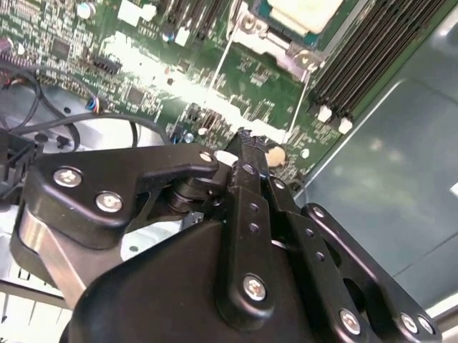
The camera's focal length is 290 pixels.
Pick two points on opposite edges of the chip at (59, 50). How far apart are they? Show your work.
True size ≈ 1.3 cm
Edges: (58, 58), (62, 41)
Size in the image = √((62 − 58)² + (58 − 41)²) = 17 px
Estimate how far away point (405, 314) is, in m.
0.083
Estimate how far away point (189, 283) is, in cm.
6.4
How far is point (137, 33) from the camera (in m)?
0.193
